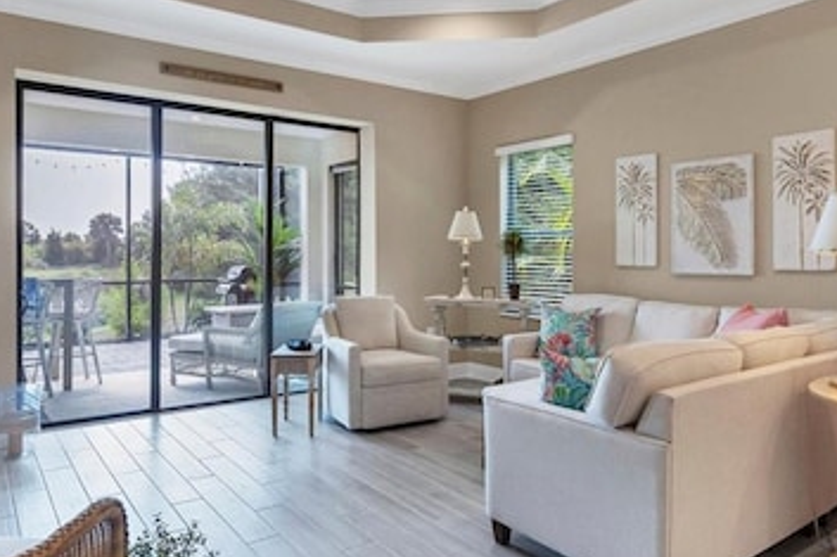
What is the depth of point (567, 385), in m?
2.723
